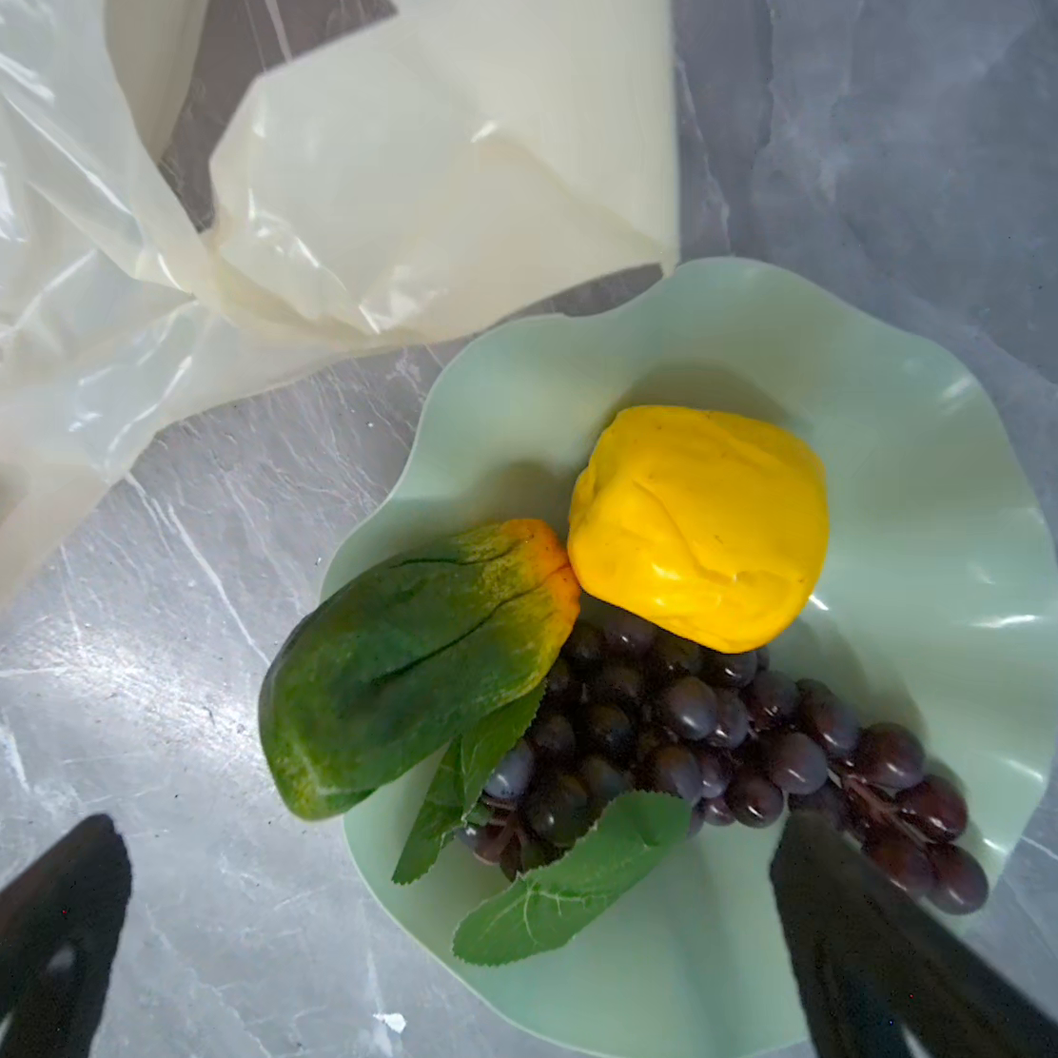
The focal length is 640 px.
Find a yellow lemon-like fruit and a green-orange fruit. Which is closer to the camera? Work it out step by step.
Yellow lemon-like fruit: at (699, 522), depth ~ 17.5 cm
Green-orange fruit: at (416, 660), depth ~ 15.5 cm
Depths: 15.5 < 17.5
Closer to the camera: green-orange fruit
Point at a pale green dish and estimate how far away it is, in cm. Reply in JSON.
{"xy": [951, 541], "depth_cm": 20.5}
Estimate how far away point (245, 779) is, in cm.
25.2
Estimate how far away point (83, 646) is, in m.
0.245
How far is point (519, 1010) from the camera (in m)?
0.197
